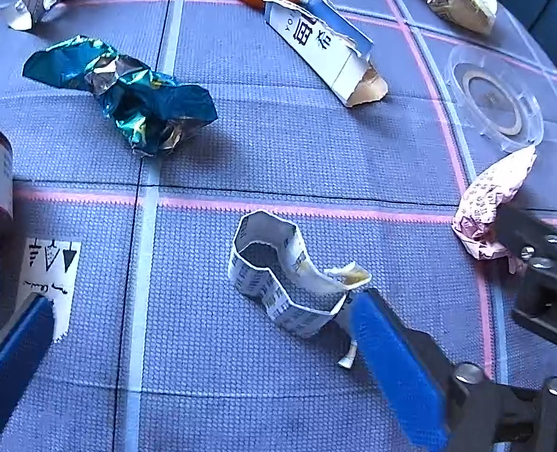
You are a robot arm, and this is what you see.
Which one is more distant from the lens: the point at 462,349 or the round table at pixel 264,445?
the point at 462,349
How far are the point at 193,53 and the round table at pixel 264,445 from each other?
19.5 cm
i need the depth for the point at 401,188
18.1 cm
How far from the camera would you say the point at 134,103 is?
14.5 cm
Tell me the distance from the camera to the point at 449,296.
16.5 cm
